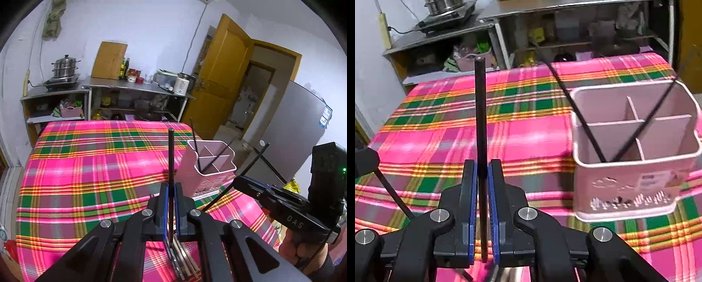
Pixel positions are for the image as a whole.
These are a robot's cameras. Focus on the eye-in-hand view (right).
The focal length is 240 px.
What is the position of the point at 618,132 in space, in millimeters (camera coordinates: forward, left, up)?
(260, -103, 6)

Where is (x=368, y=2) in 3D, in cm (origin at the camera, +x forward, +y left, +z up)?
(103.1, 93.9, 82.1)

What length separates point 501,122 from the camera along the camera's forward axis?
0.48m

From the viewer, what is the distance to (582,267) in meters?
0.07

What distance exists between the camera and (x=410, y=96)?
2.141 ft

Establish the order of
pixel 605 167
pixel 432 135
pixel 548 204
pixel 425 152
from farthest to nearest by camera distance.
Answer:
pixel 432 135
pixel 425 152
pixel 548 204
pixel 605 167

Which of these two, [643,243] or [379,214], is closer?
[643,243]

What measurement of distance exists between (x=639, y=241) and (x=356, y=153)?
0.31 m

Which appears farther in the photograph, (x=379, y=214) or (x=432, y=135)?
(x=432, y=135)

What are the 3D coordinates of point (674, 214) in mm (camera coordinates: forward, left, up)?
(276, -203, -105)

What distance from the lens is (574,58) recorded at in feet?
5.04

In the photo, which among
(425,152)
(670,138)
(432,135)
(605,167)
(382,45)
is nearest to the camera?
(605,167)

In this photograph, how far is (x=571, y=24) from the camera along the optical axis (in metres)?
1.43

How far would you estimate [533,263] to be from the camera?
0.07 m

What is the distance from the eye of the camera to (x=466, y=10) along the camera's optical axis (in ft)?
3.92

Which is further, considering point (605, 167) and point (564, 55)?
point (564, 55)

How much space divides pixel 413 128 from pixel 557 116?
0.33m

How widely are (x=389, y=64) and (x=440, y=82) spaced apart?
92.0 centimetres

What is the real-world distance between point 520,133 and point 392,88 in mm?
1296

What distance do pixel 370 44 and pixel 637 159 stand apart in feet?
4.82

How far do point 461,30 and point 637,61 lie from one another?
94.0cm

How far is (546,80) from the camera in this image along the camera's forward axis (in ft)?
1.90

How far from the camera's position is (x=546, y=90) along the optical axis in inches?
21.70
